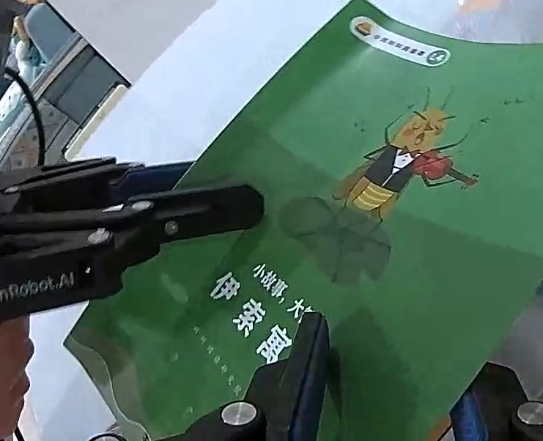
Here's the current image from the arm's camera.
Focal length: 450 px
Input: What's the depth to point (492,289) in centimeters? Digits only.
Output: 10.0
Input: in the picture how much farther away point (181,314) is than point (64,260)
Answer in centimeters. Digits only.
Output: 5.8
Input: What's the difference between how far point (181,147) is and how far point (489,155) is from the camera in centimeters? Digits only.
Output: 23.1
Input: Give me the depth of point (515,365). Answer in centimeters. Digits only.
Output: 13.0
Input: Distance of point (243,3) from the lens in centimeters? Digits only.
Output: 45.5
